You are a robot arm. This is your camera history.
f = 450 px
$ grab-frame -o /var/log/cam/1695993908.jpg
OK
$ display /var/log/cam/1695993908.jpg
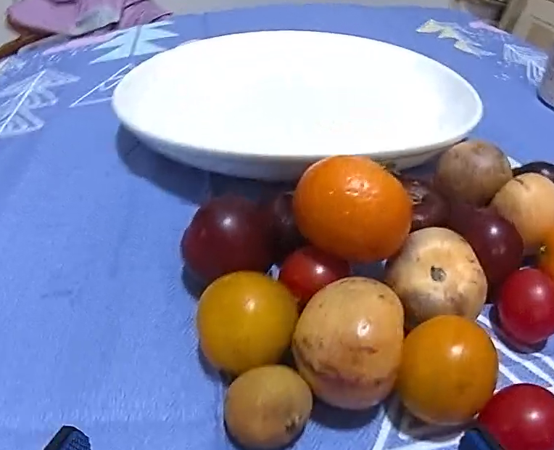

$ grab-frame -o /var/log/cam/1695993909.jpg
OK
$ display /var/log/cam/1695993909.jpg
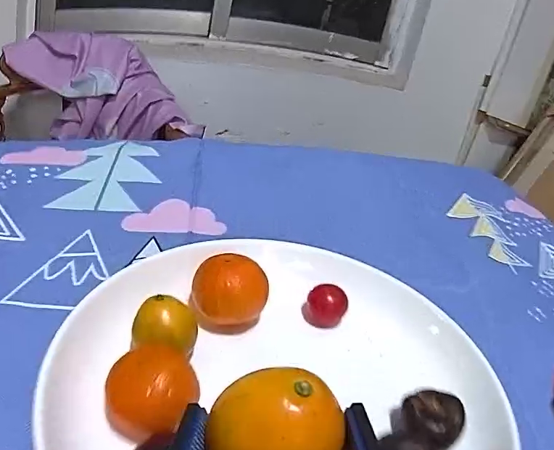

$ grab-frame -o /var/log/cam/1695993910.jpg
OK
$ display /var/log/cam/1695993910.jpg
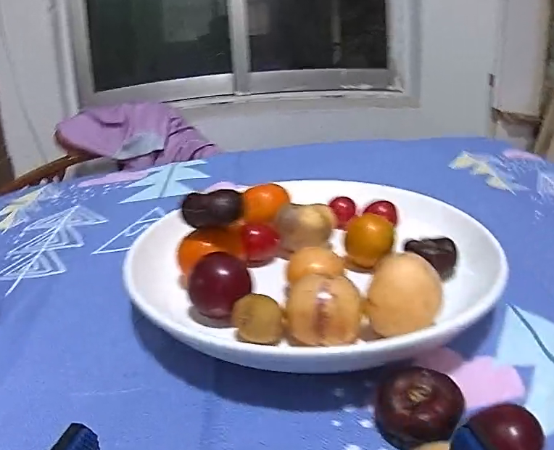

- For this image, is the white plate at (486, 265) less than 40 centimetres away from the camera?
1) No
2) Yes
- 2
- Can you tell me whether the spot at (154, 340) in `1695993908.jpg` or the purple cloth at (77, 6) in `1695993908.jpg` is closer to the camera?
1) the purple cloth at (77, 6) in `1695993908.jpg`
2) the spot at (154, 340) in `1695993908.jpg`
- 2
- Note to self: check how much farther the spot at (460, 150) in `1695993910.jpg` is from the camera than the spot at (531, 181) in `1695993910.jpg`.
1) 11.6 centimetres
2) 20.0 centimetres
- 1
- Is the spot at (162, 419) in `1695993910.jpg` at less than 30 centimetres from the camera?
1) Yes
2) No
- 1
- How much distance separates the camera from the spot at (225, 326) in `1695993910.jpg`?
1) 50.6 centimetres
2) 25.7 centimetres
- 2
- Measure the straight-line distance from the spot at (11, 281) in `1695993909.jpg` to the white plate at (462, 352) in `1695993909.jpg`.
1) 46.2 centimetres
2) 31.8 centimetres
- 2
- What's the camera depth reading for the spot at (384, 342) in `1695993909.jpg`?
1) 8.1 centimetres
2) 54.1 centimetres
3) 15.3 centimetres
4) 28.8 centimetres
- 4
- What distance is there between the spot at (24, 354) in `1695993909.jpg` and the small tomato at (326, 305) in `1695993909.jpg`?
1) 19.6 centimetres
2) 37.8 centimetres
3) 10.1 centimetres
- 1
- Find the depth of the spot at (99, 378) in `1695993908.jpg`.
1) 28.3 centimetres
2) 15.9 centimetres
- 2
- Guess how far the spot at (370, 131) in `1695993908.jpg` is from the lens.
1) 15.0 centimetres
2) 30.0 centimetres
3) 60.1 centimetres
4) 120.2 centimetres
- 2
